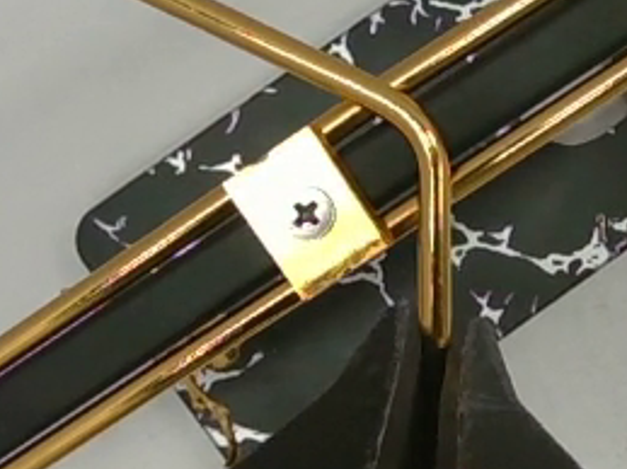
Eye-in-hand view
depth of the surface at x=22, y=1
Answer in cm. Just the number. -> 43.0
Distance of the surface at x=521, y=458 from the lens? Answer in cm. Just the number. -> 8.7
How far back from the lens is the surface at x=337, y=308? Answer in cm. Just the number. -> 38.5
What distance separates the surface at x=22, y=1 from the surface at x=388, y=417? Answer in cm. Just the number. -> 37.4
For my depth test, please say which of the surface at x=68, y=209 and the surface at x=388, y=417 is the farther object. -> surface at x=68, y=209
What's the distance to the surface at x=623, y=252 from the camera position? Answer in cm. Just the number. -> 37.6
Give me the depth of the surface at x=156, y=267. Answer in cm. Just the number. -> 19.9
